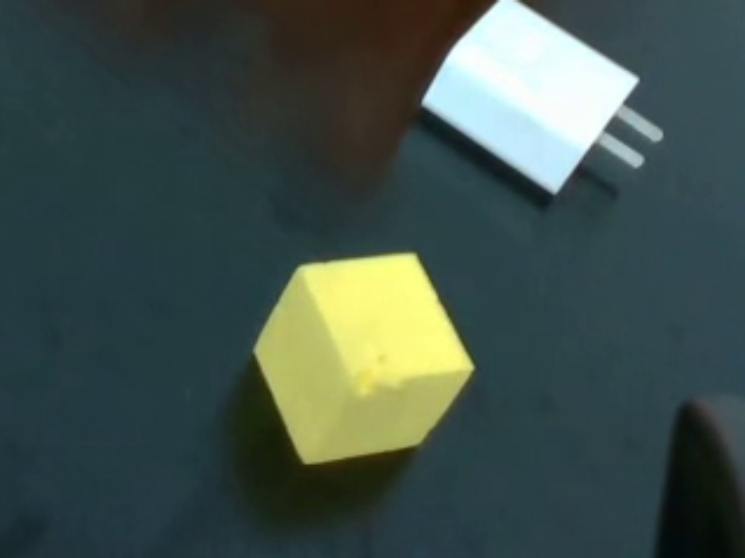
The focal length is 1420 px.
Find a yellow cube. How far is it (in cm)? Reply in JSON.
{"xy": [364, 359], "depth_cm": 33.2}
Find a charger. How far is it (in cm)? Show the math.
Position in the image: (528, 94)
Edge pixels: (509, 166), (590, 45)
Apparent size = sqrt((590 - 509)**2 + (166 - 45)**2) = 146 px
Real size ~ 4.8 cm
Depth = focal length * real size / apparent size = 1420 * 4.8 / 146 = 46.7 cm
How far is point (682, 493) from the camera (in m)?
0.113
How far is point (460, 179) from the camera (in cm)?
44.1
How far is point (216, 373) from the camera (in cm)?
36.0
